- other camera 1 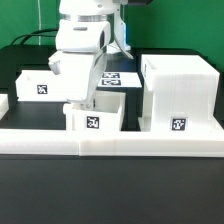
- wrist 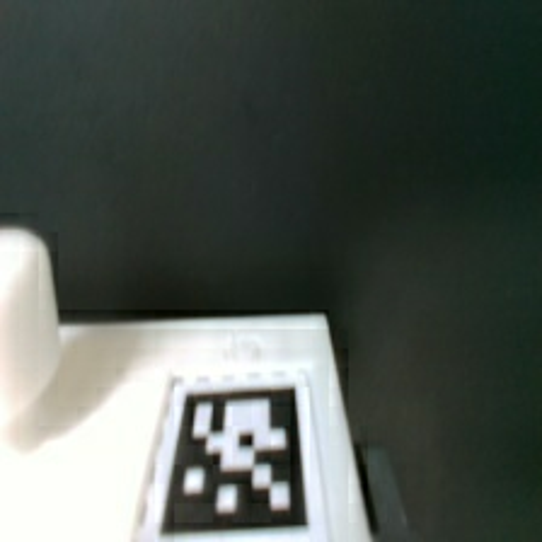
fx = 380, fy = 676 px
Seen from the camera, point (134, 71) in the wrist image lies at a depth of 3.8 inches.
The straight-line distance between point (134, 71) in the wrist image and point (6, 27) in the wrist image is 1.2 inches.
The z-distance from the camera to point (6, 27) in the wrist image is 3.7 inches.
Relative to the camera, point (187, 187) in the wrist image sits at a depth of 4.0 inches.
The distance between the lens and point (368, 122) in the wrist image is 4.0 inches.
